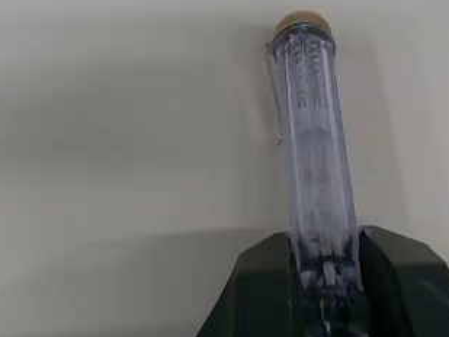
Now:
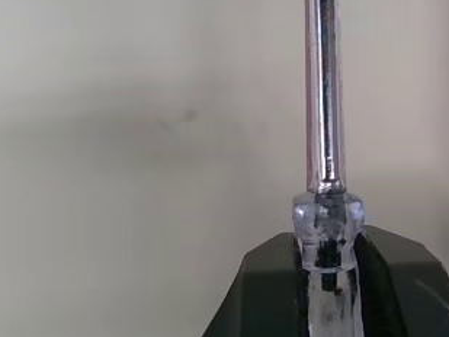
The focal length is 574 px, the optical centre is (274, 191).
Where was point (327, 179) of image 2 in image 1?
moved
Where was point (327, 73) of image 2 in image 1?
moved
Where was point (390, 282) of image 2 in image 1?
on the gripper
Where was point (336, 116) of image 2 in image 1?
moved
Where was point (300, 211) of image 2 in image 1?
moved
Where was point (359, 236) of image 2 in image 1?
on the gripper
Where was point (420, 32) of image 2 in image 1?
out of view
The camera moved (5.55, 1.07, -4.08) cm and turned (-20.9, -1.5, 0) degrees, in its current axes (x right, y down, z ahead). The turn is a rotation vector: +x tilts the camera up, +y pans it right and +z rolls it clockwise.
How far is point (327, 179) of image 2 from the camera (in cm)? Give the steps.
Same point in image 1: it moved, so can't triangulate
Estimated depth ≈ 10.0 cm
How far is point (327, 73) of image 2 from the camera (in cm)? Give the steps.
Same point in image 1: it moved, so can't triangulate
Estimated depth ≈ 10.5 cm
